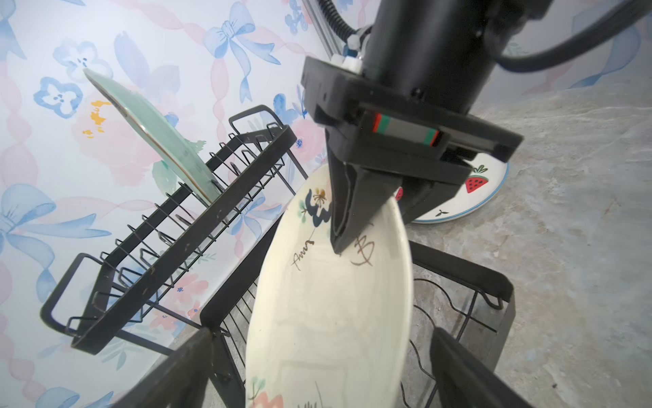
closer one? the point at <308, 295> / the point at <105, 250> The point at <308, 295>.
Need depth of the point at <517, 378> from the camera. 21.6 cm.
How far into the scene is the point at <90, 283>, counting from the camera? 47.5 cm.
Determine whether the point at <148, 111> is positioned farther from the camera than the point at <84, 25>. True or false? False.
